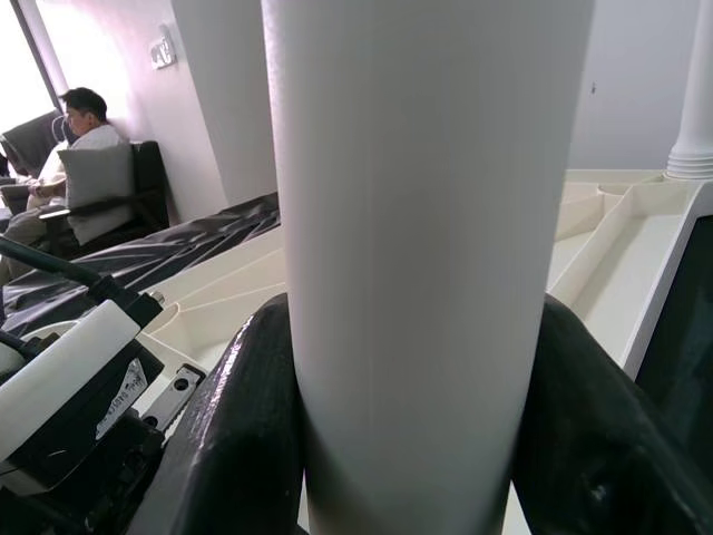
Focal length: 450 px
Which is closest to the camera between the surface at (21, 246) and the surface at (508, 368)?
the surface at (508, 368)
Which is farther out, the surface at (427, 118) or the surface at (651, 205)?
the surface at (651, 205)
Is the surface at (645, 356) further away from the camera than the surface at (518, 93)?
yes
Find the distance between the surface at (618, 217) and the camera. Round it. Say it as you would aloud.
seventeen inches
Please give distance of the surface at (518, 93) from the surface at (645, 356). Round it. Say it as you would aloud.
eleven inches
Work out how far the surface at (508, 368) is from the surface at (618, 217). Round it. Say it as you would aloud.
eighteen inches
dist the surface at (21, 246) to the surface at (427, 118)? Round it. Say it as you would aloud.
six inches
